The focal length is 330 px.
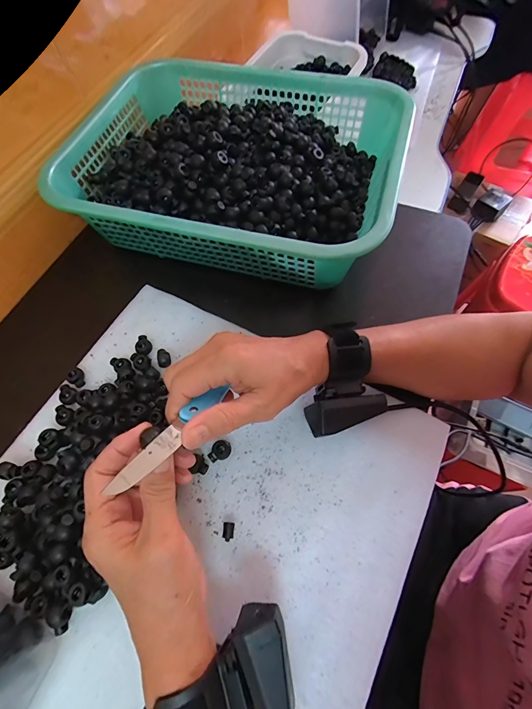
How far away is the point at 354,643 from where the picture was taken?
251 millimetres

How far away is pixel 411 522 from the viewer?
284mm

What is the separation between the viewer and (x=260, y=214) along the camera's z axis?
0.352 meters

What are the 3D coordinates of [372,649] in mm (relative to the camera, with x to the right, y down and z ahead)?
(80, 223, 249)

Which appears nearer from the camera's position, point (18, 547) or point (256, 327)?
point (18, 547)

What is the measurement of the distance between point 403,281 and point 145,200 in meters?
0.319

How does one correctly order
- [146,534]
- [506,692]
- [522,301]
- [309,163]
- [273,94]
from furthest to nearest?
[522,301], [273,94], [309,163], [506,692], [146,534]

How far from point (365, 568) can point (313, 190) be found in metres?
0.376

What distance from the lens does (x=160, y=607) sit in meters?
0.198

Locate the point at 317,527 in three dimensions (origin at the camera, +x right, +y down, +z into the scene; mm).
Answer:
(44, 150, 285)

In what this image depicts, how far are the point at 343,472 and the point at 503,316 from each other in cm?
20.9

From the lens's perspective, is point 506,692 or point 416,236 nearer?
point 506,692

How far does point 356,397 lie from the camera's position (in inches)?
11.36

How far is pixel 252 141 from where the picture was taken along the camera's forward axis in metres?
0.399

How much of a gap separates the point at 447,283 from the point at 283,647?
38.8cm

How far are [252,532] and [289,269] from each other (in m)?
0.263

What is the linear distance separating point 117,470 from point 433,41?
1261 mm

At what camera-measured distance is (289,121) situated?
0.416 m

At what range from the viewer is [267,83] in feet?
1.503

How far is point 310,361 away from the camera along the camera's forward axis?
263 millimetres

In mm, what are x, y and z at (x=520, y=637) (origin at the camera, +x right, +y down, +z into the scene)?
(174, 194, 227)

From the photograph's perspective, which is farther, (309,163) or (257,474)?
(309,163)

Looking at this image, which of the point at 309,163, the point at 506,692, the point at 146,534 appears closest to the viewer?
the point at 146,534
